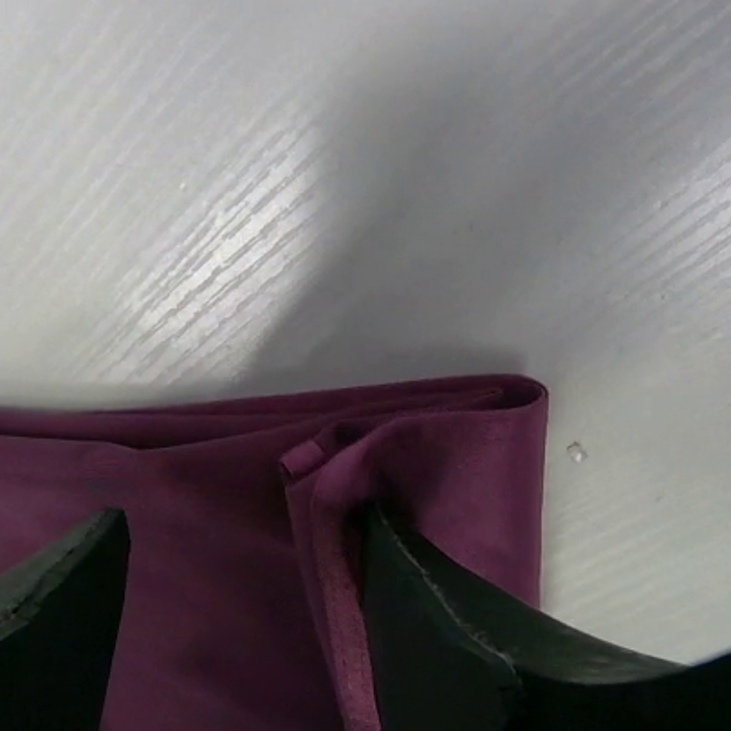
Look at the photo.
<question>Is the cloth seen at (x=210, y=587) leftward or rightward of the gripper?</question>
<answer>Left</answer>
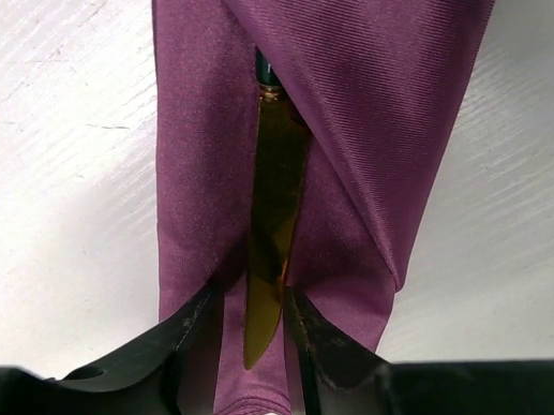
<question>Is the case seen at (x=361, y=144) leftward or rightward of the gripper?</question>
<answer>Right</answer>
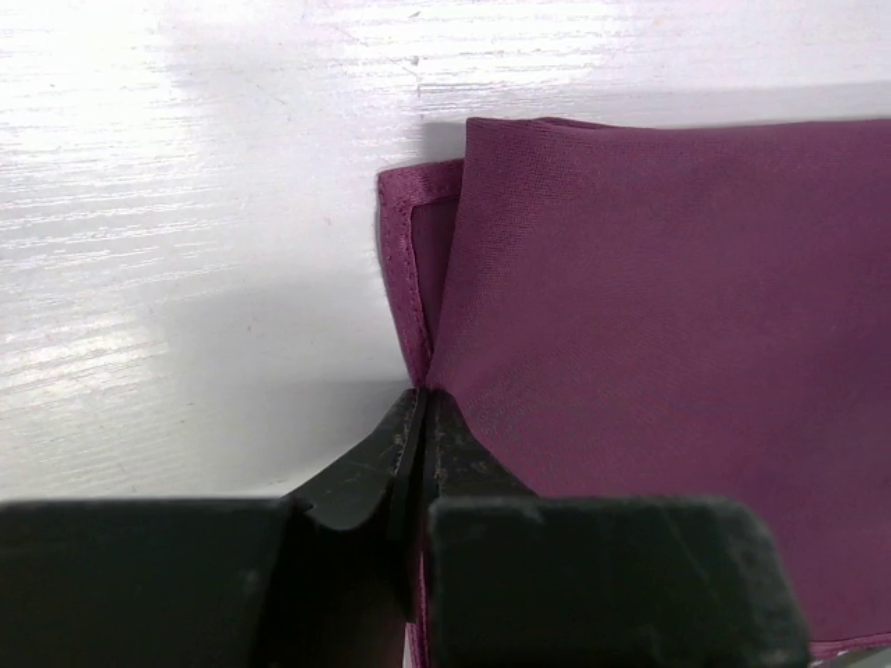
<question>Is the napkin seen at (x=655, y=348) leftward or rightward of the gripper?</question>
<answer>Right</answer>
